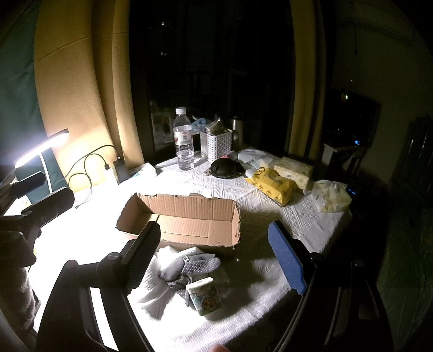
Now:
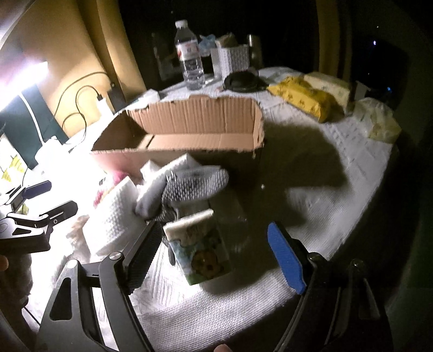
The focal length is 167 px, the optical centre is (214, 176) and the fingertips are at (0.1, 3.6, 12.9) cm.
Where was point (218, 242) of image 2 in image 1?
[215, 293]
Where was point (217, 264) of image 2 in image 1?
[215, 304]
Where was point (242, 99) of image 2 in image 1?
[226, 200]
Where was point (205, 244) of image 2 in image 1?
[209, 294]
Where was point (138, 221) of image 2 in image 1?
[161, 282]
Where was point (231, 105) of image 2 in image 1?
[218, 203]
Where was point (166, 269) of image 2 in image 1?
[183, 309]
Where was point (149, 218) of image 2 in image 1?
[170, 280]
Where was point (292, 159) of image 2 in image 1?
[257, 240]
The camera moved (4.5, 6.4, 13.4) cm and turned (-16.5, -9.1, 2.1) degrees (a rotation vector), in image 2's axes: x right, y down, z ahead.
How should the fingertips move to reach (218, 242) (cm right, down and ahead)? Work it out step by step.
Match in image 1: (215, 293)
Lens distortion: large, but it mostly cancels out here
Corrected for the turn = (215, 293) rotated by (16.5, 9.1, -2.1) degrees = (243, 232)
Parallax in x = 243 - 218 = 25 px
Pixels from centre = 243 - 214 = 29 px
Depth = (focal length * move right - pixels from centre * move ahead) / parallax = (167 * 4.5 - 29 * 13.4) / 25 = (751.5 - 388.6) / 25 = 362.9 / 25 = 14.5 cm
Right of the camera: about 0.4 cm
Down from the camera: about 6.0 cm
Offset = (right, down, depth) - fingertips = (0.4, 6.0, 14.5) - (0.1, 3.6, 12.9) = (0.3, 2.4, 1.6) cm
If I closed now, would that point be between the fingertips? no
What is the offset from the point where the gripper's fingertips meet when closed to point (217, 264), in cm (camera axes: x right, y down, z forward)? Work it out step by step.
Match in image 1: (215, 304)
Lens distortion: large, but it mostly cancels out here
Corrected for the turn = (215, 304) rotated by (16.5, 9.1, -2.1) degrees = (243, 241)
Parallax in x = 243 - 217 = 26 px
Pixels from centre = 243 - 214 = 29 px
Depth = (focal length * move right - pixels from centre * move ahead) / parallax = (167 * 4.5 - 29 * 13.4) / 26 = (751.5 - 388.6) / 26 = 362.9 / 26 = 14.0 cm
Right of the camera: about 0.3 cm
Down from the camera: about 8.2 cm
Offset = (right, down, depth) - fingertips = (0.3, 8.2, 14.0) - (0.1, 3.6, 12.9) = (0.2, 4.6, 1.1) cm
If I closed now, would that point be between the fingertips? no
